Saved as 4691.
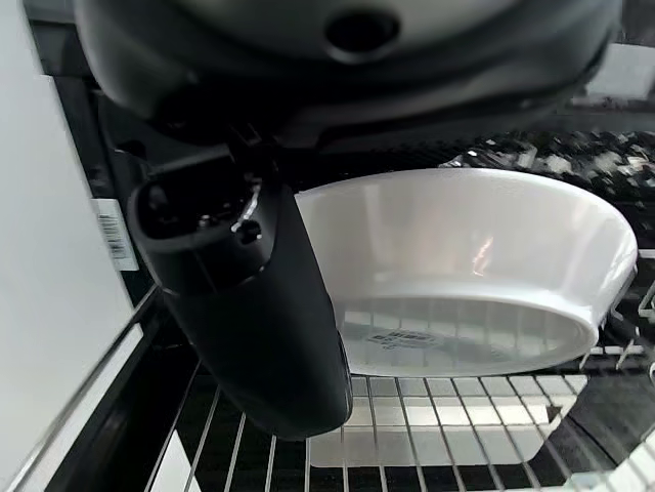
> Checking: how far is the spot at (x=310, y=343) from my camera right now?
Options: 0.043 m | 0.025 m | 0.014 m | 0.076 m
0.076 m
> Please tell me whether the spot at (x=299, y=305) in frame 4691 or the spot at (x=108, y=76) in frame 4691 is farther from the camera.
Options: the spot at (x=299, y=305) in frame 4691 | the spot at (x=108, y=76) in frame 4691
the spot at (x=299, y=305) in frame 4691
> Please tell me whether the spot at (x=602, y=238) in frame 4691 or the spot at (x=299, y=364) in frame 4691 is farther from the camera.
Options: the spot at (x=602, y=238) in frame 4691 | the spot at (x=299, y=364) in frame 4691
the spot at (x=602, y=238) in frame 4691
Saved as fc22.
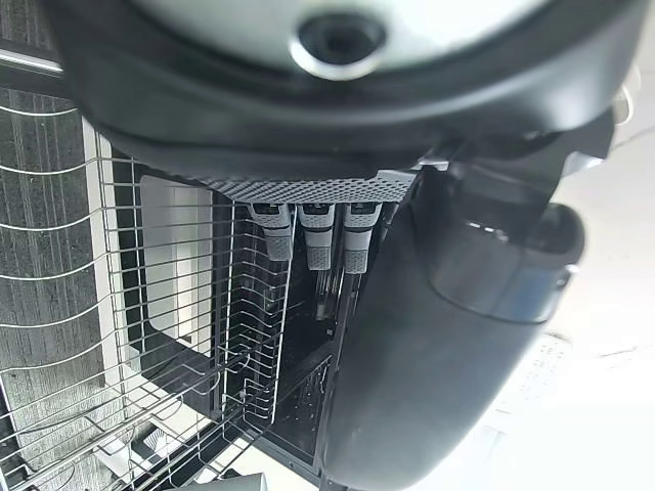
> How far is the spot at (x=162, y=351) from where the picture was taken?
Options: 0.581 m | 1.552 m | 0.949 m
0.581 m
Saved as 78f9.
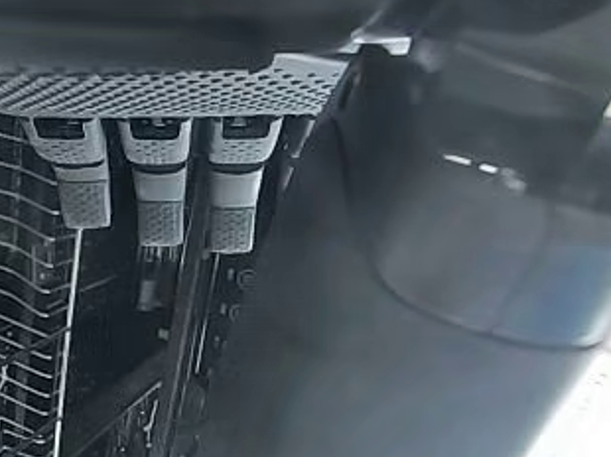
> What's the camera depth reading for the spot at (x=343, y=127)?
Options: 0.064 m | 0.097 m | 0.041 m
0.064 m
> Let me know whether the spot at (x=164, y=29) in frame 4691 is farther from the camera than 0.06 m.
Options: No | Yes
No
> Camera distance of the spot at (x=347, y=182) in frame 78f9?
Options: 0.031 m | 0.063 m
0.063 m
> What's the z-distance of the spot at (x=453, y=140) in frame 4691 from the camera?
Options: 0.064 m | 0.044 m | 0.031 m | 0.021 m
0.064 m
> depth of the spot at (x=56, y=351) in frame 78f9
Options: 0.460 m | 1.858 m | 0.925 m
0.460 m
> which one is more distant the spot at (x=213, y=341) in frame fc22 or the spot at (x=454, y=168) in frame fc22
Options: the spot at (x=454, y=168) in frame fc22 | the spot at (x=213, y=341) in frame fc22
the spot at (x=213, y=341) in frame fc22
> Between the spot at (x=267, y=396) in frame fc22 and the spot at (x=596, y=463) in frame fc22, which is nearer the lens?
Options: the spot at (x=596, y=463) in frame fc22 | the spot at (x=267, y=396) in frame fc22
the spot at (x=267, y=396) in frame fc22
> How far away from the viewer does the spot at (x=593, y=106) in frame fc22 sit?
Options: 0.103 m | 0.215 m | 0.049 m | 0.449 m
0.049 m
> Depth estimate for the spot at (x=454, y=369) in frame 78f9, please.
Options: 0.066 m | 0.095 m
0.066 m
